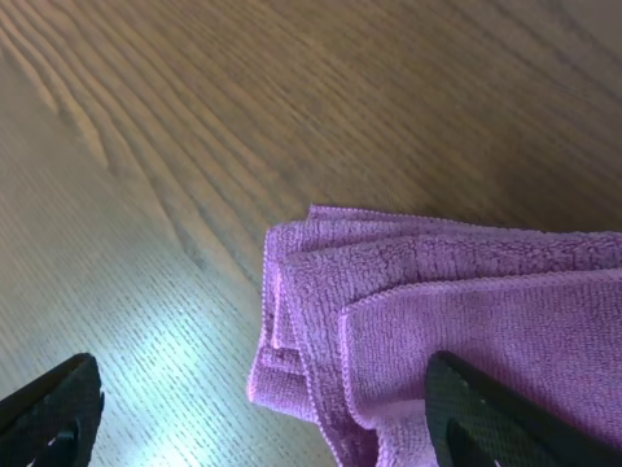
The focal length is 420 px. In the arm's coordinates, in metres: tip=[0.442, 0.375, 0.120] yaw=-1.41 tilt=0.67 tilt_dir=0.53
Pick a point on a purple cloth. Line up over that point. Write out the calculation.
Purple cloth: at (340, 260)
Spot straight below the gripper: (313, 352)
Error right in the image: about 0.013 m
Error up in the image: about 0.037 m
Image right, in the arm's axes = (cos(yaw), sin(yaw)) = (cos(-1.41), sin(-1.41)) = (0.160, -0.987)
Image up, in the arm's axes = (-sin(yaw), cos(yaw)) = (0.987, 0.160)
Move = error right * image right + error up * image up = 0.013 * (0.160, -0.987) + 0.037 * (0.987, 0.160) = (0.039, -0.007) m
Goal = tip + move = (0.442, 0.375) + (0.039, -0.007) = (0.481, 0.368) m
Distance to move = sqrt(0.039^2 + (-0.007)^2) = 0.040 m
Lined up already (within 0.02 m)? 0.040 >= 0.02, so no
